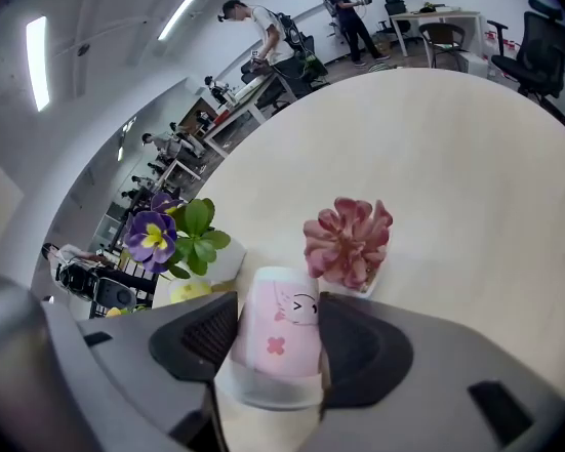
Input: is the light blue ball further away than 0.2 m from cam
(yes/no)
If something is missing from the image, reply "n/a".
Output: n/a
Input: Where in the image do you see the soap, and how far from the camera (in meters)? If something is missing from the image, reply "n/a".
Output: n/a
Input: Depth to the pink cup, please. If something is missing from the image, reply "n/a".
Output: 0.071 m
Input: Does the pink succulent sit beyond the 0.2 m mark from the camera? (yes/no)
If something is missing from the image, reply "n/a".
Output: no
